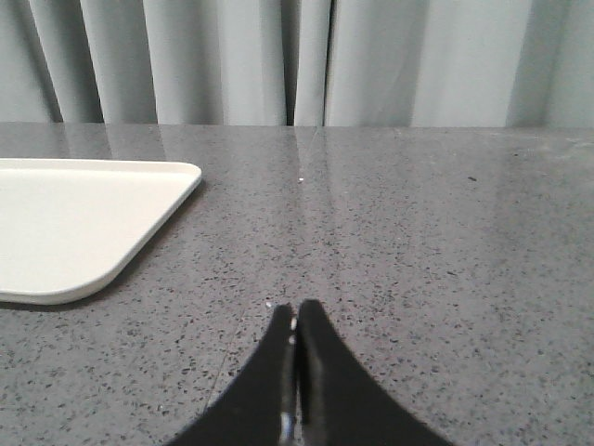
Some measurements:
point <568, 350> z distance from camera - 0.228 m.
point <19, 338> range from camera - 0.247 m.
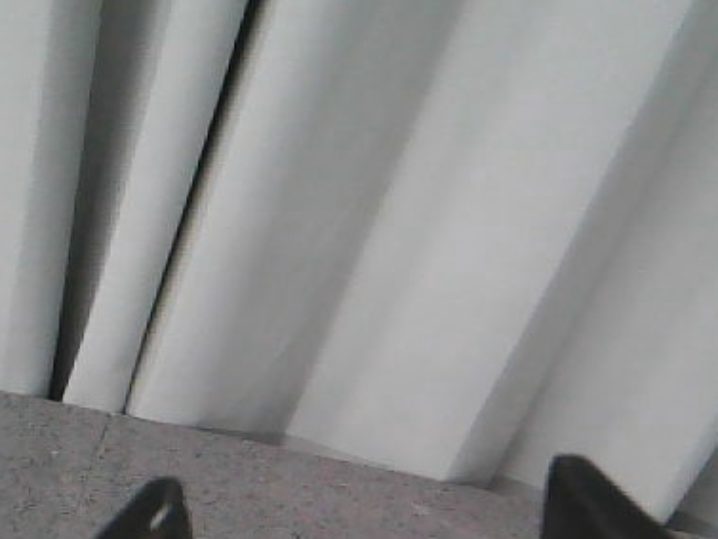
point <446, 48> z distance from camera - 0.569 m.
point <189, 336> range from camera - 0.619 m.
